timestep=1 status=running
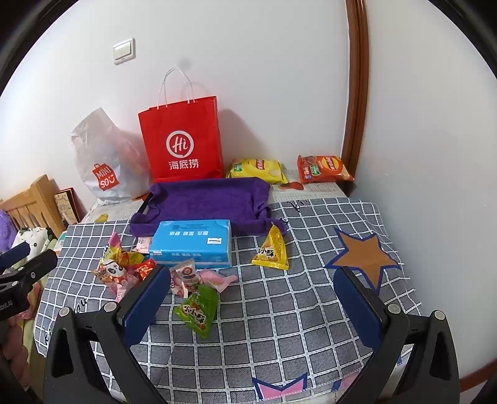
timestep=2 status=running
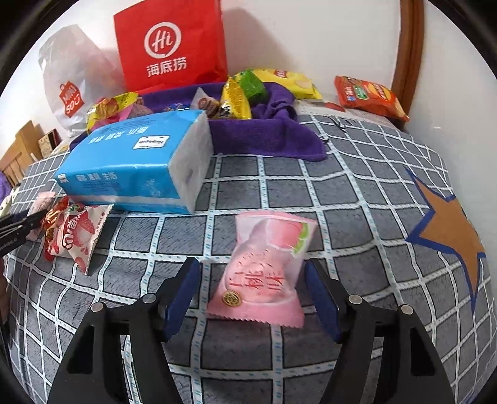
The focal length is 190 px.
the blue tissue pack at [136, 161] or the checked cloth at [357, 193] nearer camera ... blue tissue pack
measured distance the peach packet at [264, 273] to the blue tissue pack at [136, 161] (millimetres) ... 105
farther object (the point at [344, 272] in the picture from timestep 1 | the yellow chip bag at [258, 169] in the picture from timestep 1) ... yellow chip bag at [258, 169] in the picture from timestep 1
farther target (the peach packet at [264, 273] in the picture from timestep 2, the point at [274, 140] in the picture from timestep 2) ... point at [274, 140] in the picture from timestep 2
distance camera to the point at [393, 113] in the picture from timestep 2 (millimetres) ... 318
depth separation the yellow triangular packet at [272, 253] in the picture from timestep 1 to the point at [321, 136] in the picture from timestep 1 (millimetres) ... 287
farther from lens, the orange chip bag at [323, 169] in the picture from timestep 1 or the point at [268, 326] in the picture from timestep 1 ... orange chip bag at [323, 169] in the picture from timestep 1
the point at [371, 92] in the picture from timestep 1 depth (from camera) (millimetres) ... 460
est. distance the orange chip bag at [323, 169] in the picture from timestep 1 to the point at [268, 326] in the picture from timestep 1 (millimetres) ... 521
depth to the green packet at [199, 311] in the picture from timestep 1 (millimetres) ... 250
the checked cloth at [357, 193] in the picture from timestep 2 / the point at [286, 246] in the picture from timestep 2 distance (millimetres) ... 99
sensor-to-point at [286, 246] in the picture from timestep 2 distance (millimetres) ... 100
